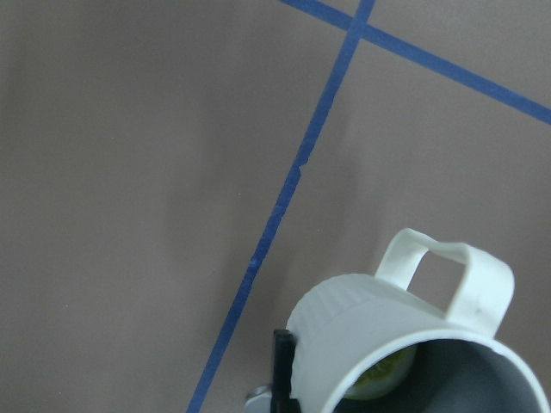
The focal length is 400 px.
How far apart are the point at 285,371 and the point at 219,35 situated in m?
0.217

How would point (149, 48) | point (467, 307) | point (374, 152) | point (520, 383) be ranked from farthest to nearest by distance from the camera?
point (374, 152)
point (149, 48)
point (520, 383)
point (467, 307)

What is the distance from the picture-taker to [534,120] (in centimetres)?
29.4

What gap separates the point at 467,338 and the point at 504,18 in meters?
0.241

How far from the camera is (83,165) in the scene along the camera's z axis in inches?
11.24

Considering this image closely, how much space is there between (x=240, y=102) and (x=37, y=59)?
0.455ft

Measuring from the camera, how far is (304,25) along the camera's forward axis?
10.68 inches

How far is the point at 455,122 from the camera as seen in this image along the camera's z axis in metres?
0.292

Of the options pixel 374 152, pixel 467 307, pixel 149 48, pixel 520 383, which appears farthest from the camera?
pixel 374 152

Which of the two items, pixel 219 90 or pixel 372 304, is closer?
pixel 372 304

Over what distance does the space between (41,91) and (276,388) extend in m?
0.249

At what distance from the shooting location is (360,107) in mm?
286

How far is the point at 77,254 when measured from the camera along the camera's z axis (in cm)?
30.0

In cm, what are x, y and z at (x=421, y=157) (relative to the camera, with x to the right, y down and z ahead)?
(10.8, -3.8, 29.6)

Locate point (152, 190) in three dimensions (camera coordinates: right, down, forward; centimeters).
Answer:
(-9.0, -1.3, 29.2)

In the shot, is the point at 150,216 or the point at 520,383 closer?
the point at 520,383

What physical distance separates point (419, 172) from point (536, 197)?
0.316 ft

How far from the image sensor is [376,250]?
31.2 cm

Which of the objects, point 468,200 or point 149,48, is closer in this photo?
point 149,48

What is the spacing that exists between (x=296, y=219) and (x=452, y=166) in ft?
0.403

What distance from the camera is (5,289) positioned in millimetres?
304

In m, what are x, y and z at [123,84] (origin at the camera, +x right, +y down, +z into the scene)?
(-0.104, -0.085, 0.274)

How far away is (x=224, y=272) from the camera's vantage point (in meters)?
0.310
